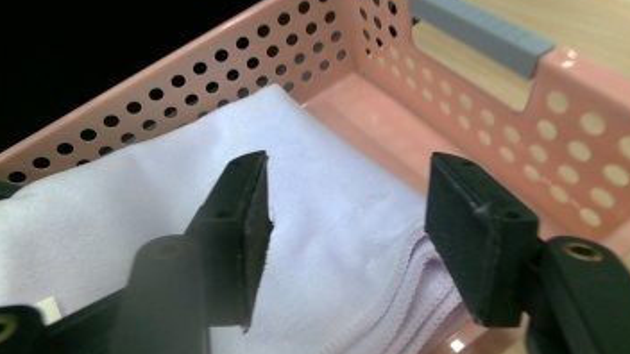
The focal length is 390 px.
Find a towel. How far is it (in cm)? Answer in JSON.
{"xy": [115, 204], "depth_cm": 18.9}
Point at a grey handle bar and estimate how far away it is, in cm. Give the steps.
Pixel: (476, 29)
Endpoints: (468, 45), (485, 12)
Size in the image = sqrt((485 - 468)**2 + (45 - 12)**2) = 37 px
Physical size ~ 1.6 cm
Depth = focal length * physical size / size in the image = 390 * 1.6 / 37 = 16.9 cm
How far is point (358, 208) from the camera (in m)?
0.19
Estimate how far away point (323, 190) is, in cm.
20.4
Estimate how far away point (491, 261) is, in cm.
7.3
